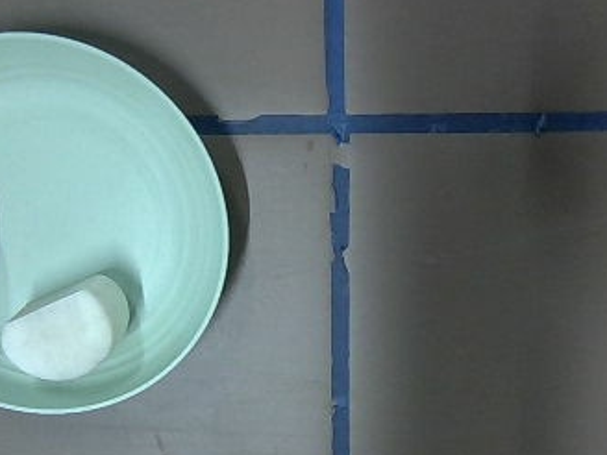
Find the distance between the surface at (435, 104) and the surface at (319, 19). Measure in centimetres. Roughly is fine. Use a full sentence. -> Taking depth into account, the surface at (435, 104) and the surface at (319, 19) are 7 cm apart.
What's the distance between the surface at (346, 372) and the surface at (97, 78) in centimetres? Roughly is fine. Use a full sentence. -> The real-world distance between the surface at (346, 372) and the surface at (97, 78) is approximately 20 cm.
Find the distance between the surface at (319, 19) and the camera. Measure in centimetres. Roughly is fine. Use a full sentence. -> The photo places the surface at (319, 19) at a depth of 45 cm.
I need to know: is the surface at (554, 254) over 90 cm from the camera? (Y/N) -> N
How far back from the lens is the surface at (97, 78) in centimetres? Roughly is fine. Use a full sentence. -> The surface at (97, 78) has a depth from the camera of 45 cm.
